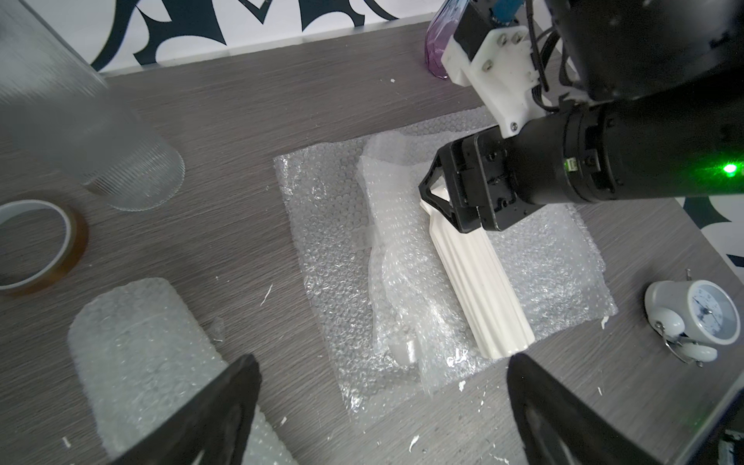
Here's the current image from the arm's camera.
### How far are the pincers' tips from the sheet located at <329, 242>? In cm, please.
~23.6 centimeters

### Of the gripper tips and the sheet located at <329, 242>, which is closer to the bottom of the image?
the gripper tips

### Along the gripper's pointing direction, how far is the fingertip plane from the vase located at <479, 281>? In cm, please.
~16.3 centimeters

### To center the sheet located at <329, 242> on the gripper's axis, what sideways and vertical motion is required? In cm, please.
6.1 centimeters to the left; 7.6 centimeters down

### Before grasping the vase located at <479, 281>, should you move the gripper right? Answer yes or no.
yes

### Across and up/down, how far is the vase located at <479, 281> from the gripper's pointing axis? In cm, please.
10.9 centimeters to the right; 9.3 centimeters down

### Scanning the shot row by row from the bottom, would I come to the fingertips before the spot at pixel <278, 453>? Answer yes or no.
no

